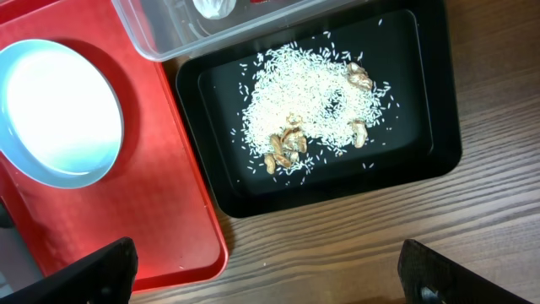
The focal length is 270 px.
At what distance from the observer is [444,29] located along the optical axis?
0.25 m

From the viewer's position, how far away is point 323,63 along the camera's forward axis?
0.30 metres

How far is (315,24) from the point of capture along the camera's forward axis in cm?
28.8

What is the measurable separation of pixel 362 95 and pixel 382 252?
206mm

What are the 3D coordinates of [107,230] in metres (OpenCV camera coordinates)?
(-0.232, 0.114, 0.394)

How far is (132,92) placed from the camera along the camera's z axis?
13.24 inches

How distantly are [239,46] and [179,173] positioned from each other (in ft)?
0.58

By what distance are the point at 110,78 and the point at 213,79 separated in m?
0.13

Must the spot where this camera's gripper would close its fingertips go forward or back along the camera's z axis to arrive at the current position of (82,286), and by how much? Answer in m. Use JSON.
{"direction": "back", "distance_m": 0.027}

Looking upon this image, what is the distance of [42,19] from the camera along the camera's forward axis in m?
0.32

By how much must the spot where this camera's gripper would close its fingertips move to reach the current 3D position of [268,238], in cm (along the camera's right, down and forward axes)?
(0.2, 8.3, 27.5)

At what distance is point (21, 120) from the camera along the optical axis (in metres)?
0.36

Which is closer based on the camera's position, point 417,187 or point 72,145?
point 417,187

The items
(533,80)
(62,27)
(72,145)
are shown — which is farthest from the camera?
(72,145)

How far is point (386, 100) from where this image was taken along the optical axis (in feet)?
1.00

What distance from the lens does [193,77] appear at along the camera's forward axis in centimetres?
31.5

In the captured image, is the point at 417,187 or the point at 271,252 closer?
the point at 417,187

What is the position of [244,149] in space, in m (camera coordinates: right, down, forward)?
(-0.029, -0.002, 0.340)

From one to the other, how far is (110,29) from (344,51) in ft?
0.89

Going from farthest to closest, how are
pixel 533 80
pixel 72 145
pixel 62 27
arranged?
pixel 72 145, pixel 62 27, pixel 533 80

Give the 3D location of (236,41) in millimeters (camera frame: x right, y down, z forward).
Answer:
(-33, -119, 296)

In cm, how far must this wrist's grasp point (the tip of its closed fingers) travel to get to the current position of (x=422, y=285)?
4.9

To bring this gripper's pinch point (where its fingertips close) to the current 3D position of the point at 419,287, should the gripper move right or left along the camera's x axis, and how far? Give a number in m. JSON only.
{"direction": "right", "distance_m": 0.046}

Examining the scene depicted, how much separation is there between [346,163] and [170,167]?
0.22 metres

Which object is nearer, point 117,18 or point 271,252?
point 117,18

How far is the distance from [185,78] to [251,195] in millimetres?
163

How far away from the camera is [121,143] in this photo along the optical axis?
1.138ft
